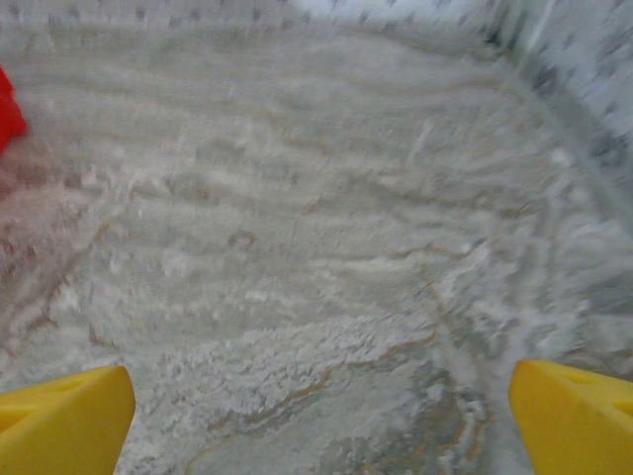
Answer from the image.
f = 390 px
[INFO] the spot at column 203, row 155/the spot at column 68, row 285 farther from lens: The spot at column 203, row 155.
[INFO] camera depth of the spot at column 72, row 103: 277mm.
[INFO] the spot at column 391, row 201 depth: 235mm.
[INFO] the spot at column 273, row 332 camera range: 177mm.
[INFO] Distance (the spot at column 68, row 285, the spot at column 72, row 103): 162mm.
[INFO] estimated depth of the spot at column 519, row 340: 182mm.
